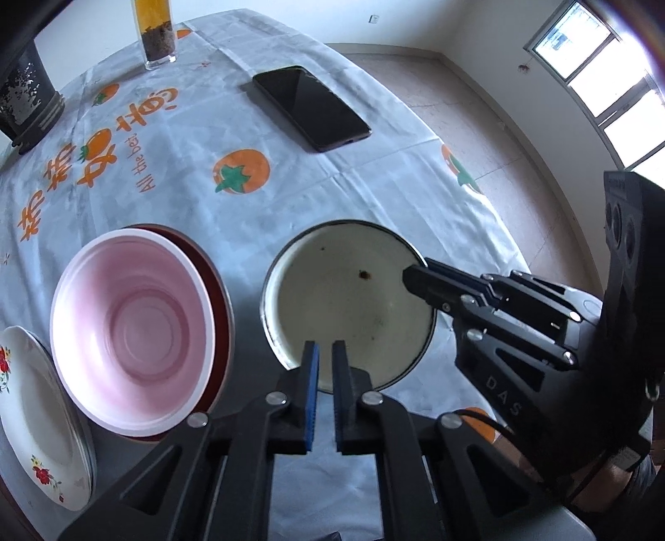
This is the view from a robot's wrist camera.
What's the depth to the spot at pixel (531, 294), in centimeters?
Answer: 11.4cm.
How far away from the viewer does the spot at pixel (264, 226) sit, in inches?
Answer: 7.9in.
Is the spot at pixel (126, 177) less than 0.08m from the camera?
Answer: No.
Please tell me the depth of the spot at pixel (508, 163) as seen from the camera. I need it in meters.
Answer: 1.643m.
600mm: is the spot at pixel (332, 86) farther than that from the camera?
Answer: No.
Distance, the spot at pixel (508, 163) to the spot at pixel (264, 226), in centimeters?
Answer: 245.6cm.
